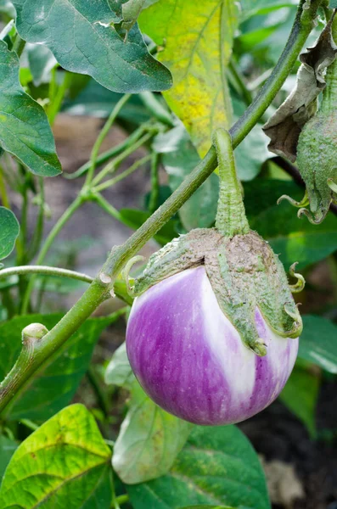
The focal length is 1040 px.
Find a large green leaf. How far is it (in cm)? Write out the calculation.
Position in the image: (143, 430)
Edge pixels: (122, 345), (154, 478)
Apparent span = √((154 − 122)² + (478 − 345)²) = 137 px
Physical span ≈ 9.1 cm
Distance from the camera = focal length × physical span ÷ apparent span = 1040 × 9.1 ÷ 137 = 69.1 cm
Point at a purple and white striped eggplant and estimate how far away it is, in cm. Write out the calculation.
Position in the image: (216, 316)
Edge pixels: (203, 423), (228, 136)
Apparent span = √((228 − 203)² + (423 − 136)²) = 288 px
Physical span ≈ 14.3 cm
Distance from the camera = focal length × physical span ÷ apparent span = 1040 × 14.3 ÷ 288 = 51.6 cm
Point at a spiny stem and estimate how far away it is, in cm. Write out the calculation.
Position in the image: (228, 189)
Edge pixels: (221, 129), (233, 236)
Apparent span = √((233 − 221)² + (236 − 129)²) = 108 px
Physical span ≈ 5.5 cm
Distance from the camera = focal length × physical span ÷ apparent span = 1040 × 5.5 ÷ 108 = 53.0 cm
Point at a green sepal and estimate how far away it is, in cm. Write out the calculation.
Position in the image: (233, 279)
Edge pixels: (169, 243), (301, 321)
Apparent span = √((301 − 169)² + (321 − 243)²) = 153 px
Physical span ≈ 7.8 cm
Distance from the camera = focal length × physical span ÷ apparent span = 1040 × 7.8 ÷ 153 = 53.0 cm
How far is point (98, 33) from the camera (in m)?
0.546
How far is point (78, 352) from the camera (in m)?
0.726
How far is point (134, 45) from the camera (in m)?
0.542
